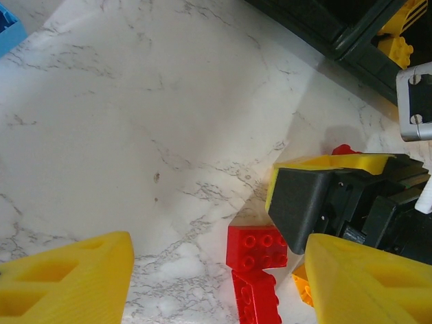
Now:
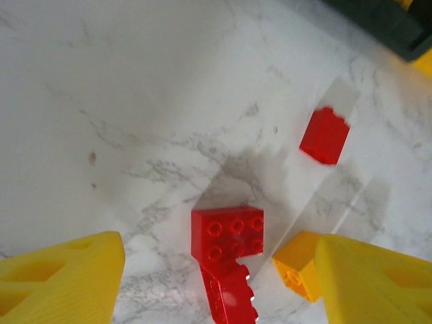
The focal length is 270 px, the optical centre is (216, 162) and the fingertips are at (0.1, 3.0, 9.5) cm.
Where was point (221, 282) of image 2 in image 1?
[253, 287]
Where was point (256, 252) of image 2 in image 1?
[280, 265]
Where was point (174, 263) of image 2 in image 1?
[212, 270]
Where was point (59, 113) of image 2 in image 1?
[136, 141]
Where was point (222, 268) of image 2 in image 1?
[254, 275]
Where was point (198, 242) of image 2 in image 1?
[233, 253]
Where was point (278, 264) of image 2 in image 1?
[297, 280]
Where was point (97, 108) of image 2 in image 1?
[164, 138]
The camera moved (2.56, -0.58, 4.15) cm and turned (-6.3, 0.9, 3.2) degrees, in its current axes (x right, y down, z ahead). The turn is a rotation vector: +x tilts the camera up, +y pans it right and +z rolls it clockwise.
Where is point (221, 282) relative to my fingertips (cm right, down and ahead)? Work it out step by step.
Match in image 1: (253, 287)
Lens distortion: small
Without the rotation = (253, 287) rotated by (6.3, -0.9, -3.2) degrees = (253, 250)
Shift in x = 253 − 221 = 32 px
Pixels from centre = 253 − 216 = 37 px
Depth = (focal length × move right − pixels from centre × move ahead) / shift = (270 × 2.56 − 37 × 4.15) / 32 = (691.2 − 153.55) / 32 = 537.65 / 32 = 16.8 cm
Right of the camera = (x − centre x) × depth / focal length = (221 − 216) × 16.8 / 270 = 0.3 cm
Down from the camera = (y − centre y) × depth / focal length = (282 − 162) × 16.8 / 270 = 7.5 cm
From the fingertips = (right, down, depth) − fingertips = (0.3, 7.5, 16.8) − (0.1, 3.0, 9.5) = (0.2, 4.5, 7.3) cm
Between the fingers? no
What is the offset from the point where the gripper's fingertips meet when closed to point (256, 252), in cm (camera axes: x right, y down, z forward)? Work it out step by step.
Match in image 1: (280, 265)
Lens distortion: small
Without the rotation = (280, 265) rotated by (6.3, -0.9, -3.2) degrees = (278, 229)
Shift in y = 229 − 252 = -23 px
Pixels from centre = 229 − 162 = 67 px
Depth = (focal length × move down − pixels from centre × move ahead) / shift = (270 × (-0.58) − 67 × 4.15) / (-23) = (-156.6 − 278.05) / (-23) = -434.65 / (-23) = 18.9 cm
Right of the camera = (x − centre x) × depth / focal length = (256 − 216) × 18.9 / 270 = 2.8 cm
Down from the camera = (y − centre y) × depth / focal length = (252 − 162) × 18.9 / 270 = 6.3 cm
From the fingertips = (right, down, depth) − fingertips = (2.8, 6.3, 18.9) − (0.1, 3.0, 9.5) = (2.7, 3.3, 9.4) cm
Between the fingers? no
